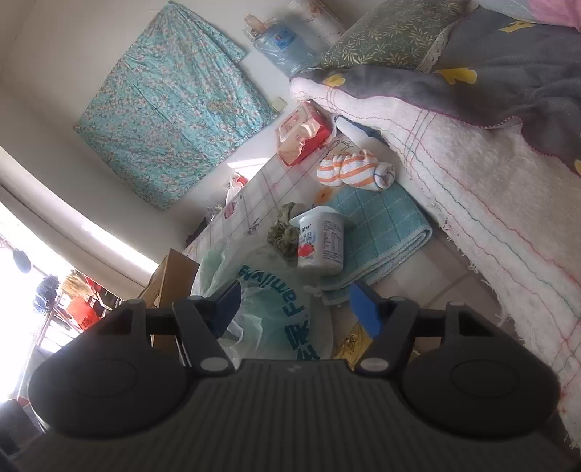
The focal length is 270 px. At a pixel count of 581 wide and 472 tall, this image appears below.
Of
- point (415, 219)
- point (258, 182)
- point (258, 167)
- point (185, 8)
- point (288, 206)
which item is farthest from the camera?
point (258, 167)

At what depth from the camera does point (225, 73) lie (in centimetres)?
166.5

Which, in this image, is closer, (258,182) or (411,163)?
(411,163)

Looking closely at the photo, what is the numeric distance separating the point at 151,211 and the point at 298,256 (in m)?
2.072

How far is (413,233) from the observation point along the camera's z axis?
0.805 ft

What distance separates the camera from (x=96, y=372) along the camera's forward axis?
44 mm

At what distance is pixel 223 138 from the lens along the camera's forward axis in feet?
6.278

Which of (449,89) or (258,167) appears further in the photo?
(258,167)

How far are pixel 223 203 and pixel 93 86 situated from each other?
1484 mm

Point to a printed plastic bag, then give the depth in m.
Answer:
(276, 291), 0.270 m

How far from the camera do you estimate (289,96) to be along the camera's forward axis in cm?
183.5

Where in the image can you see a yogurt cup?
(321, 235)

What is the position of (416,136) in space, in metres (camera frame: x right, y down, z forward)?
(0.127, -0.088, 0.253)

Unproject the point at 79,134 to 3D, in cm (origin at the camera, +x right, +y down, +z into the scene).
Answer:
(-174.8, -70.5, 162.8)

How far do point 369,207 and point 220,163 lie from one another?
73.30 inches

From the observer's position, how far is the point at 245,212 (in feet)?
2.033

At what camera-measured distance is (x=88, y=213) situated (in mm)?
1466

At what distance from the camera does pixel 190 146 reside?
1.891 metres

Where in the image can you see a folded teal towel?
[385, 224]

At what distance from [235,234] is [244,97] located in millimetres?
1507
